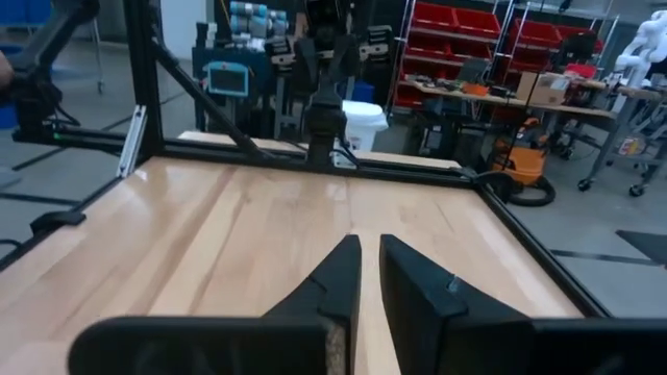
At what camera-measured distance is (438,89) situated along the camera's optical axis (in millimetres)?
2833

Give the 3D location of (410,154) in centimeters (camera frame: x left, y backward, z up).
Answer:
(-66.8, -301.2, 30.2)

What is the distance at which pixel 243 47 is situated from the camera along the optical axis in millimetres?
2355

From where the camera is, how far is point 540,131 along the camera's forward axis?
2.837 meters

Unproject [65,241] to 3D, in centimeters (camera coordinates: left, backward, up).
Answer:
(35.3, -43.8, -6.9)

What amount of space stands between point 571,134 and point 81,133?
413.3 cm

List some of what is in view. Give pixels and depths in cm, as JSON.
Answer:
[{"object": "small screen", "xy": [224, 78], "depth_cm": 231.3}]

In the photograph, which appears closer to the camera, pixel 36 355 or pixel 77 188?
pixel 36 355

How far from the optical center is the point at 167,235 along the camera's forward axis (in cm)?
47.6

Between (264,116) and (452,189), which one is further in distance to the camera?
(264,116)

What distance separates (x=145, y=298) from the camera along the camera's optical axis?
1.229ft

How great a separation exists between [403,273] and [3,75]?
82.3 cm

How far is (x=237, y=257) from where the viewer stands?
45.5cm

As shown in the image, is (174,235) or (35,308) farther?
(174,235)

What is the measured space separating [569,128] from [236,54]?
136.15 inches

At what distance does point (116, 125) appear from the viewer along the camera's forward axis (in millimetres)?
2805

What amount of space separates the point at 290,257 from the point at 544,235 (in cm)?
238.5

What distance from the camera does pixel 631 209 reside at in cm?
289.7
